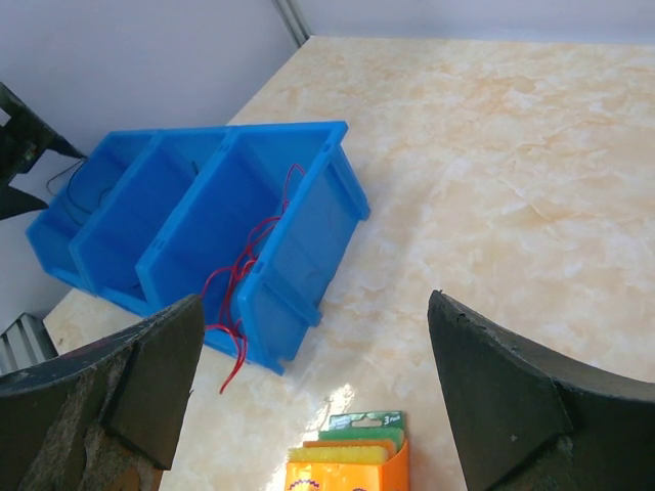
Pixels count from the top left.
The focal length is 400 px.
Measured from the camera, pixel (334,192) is 40.9 cm away.
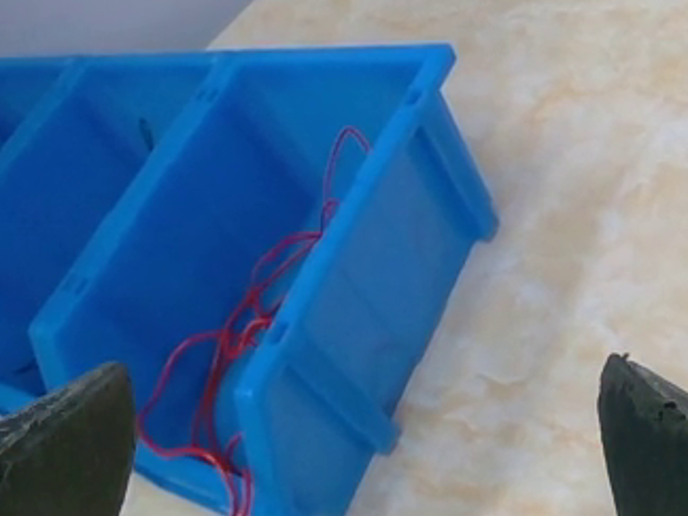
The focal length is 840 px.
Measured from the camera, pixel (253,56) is 49.2 cm away.
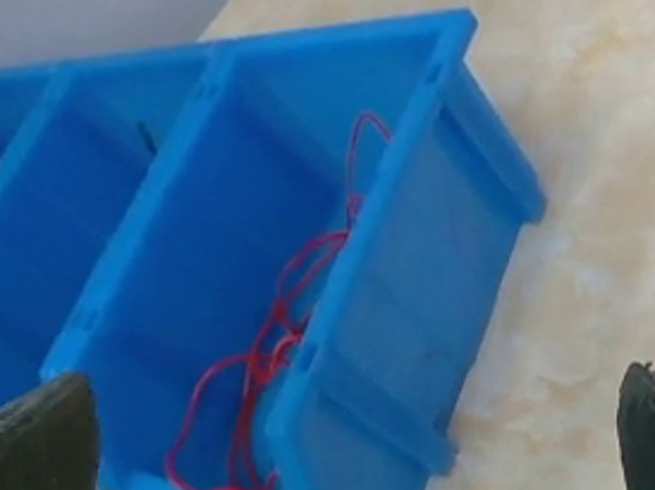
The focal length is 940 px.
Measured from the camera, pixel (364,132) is 50.0 cm away.
